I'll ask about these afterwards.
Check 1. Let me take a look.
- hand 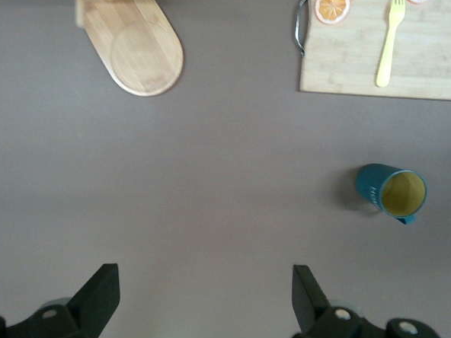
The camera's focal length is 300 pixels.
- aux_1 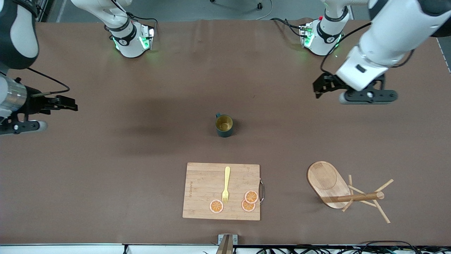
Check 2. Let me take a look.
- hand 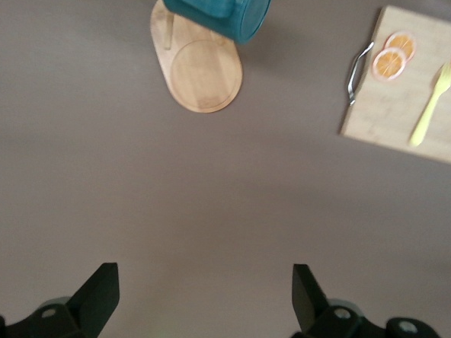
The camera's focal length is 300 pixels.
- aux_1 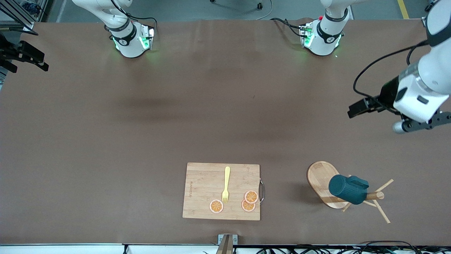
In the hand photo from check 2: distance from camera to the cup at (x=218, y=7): 308 mm
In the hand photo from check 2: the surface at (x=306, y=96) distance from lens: 565 mm
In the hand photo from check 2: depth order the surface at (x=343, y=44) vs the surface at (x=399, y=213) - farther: the surface at (x=399, y=213)
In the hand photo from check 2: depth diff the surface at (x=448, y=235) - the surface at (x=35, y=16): 148 mm
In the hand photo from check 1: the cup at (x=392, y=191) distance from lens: 569 mm
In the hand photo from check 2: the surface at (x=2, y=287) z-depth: 623 mm
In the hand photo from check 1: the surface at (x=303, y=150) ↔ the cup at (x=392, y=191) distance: 191 mm
